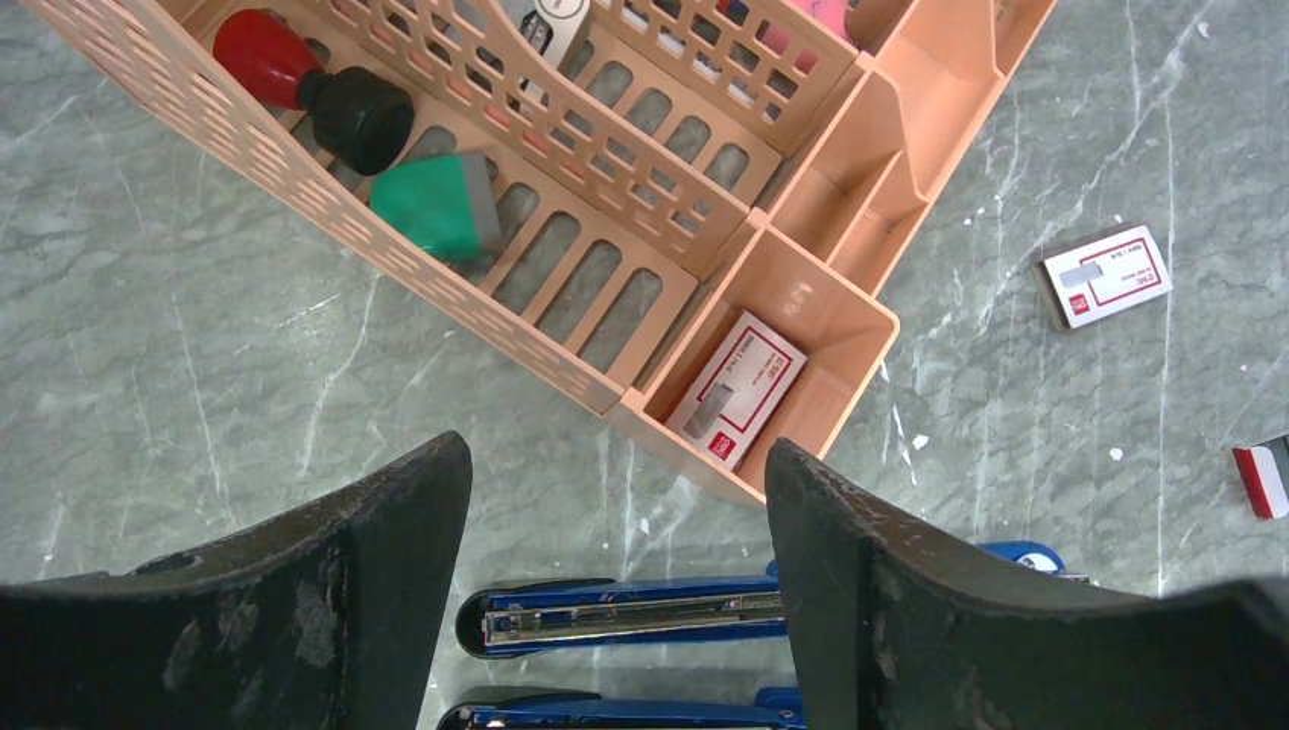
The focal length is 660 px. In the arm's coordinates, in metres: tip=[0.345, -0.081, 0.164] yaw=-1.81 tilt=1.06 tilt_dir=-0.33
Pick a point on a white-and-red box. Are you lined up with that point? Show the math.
White-and-red box: pixel (722, 411)
Going straight down, the gripper lands at: (578, 463)
Error right in the image ≈ 0.063 m
Error up in the image ≈ 0.024 m
Image right, in the arm's axes = (cos(yaw), sin(yaw)) = (cos(-1.81), sin(-1.81)) = (-0.237, -0.972)
Image up, in the arm's axes = (-sin(yaw), cos(yaw)) = (0.972, -0.237)
Move = error right × image right + error up × image up = 0.063 × (-0.237, -0.972) + 0.024 × (0.972, -0.237) = (0.008, -0.067) m
New position = tip + move = (0.345, -0.081) + (0.008, -0.067) = (0.353, -0.148) m
Length of the move = √(0.008² + (-0.067)²) = 0.067 m
Lined up (within 0.02 m)? 0.067 ≥ 0.02, so no
